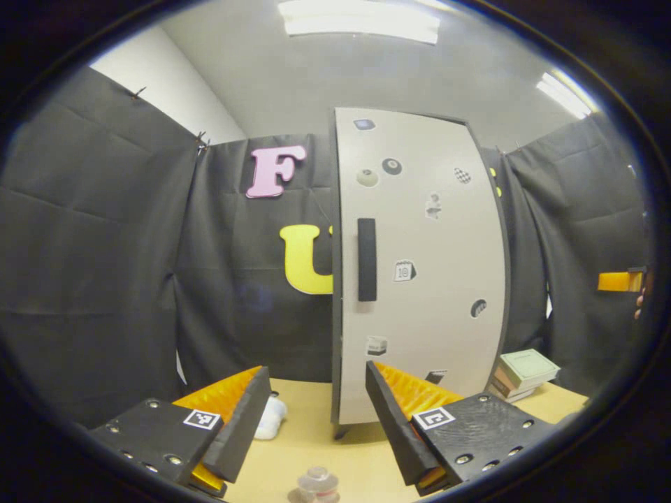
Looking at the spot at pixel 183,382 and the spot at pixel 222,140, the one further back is the spot at pixel 222,140.
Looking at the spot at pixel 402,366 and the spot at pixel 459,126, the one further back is the spot at pixel 459,126.
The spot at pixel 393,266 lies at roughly 389 mm from the camera.
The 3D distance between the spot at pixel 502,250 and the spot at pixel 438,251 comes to 148 mm.
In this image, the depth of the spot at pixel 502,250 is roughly 358 mm.
